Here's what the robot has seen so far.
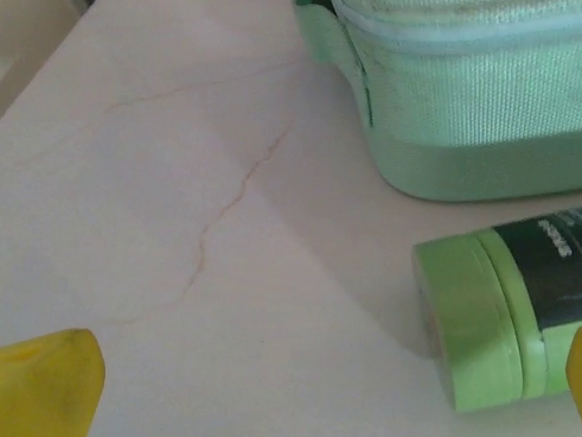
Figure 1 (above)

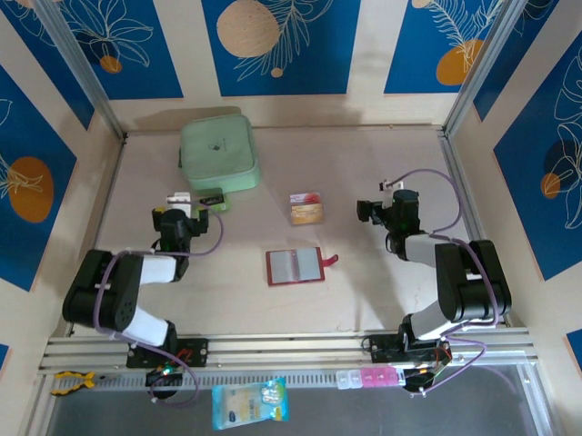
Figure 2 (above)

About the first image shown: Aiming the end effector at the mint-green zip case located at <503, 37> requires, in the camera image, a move up.
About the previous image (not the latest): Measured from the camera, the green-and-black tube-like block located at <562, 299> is 11.3 centimeters away.
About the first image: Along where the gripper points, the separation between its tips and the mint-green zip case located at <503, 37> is 6.5 centimeters.
